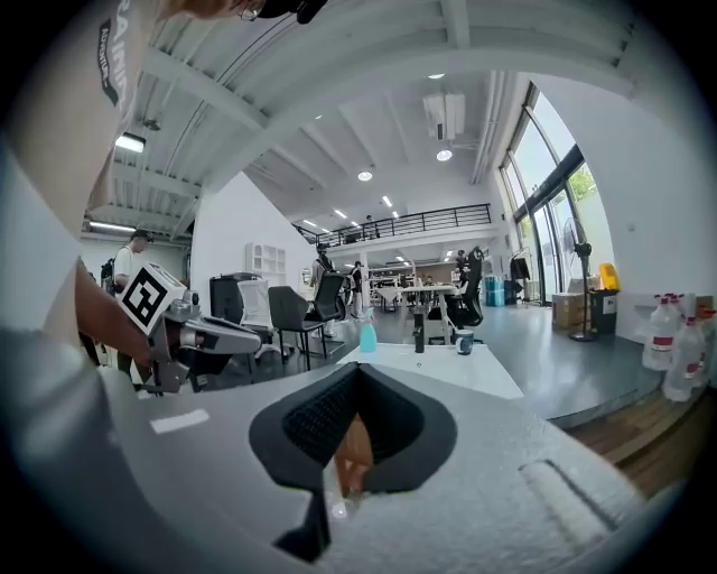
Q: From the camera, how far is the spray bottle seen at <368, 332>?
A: about 0.761 metres
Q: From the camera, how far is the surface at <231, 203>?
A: about 2.837 metres
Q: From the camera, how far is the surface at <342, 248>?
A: about 7.226 metres
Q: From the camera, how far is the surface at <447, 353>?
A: about 0.634 metres
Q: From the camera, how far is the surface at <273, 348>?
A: about 1.782 metres
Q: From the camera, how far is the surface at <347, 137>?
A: about 4.799 metres
